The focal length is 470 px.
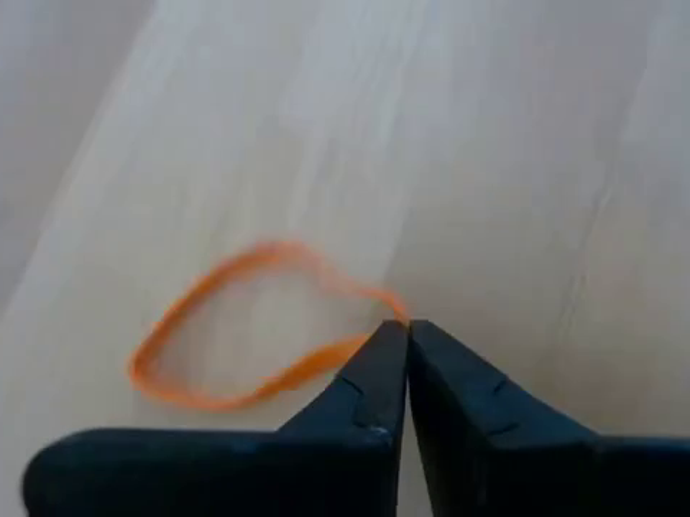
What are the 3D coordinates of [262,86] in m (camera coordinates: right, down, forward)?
(-0.022, -0.047, 0.127)

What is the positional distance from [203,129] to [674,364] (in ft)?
0.438

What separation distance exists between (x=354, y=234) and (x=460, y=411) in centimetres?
6.4

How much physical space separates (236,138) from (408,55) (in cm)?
5.2

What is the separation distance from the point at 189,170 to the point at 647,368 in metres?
0.126

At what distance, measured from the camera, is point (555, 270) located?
11.7 centimetres

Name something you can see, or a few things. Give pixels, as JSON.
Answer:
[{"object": "orange rubber band", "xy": [233, 338]}]

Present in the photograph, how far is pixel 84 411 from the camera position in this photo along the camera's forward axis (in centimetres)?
11.8

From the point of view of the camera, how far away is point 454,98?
125 millimetres

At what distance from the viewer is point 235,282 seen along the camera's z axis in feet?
0.400

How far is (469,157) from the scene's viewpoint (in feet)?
0.402

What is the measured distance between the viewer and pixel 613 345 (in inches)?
4.42

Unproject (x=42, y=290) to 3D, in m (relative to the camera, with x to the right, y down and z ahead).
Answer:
(-0.079, 0.008, 0.122)

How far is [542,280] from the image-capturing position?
11.7cm

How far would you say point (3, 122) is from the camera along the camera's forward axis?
0.130 m
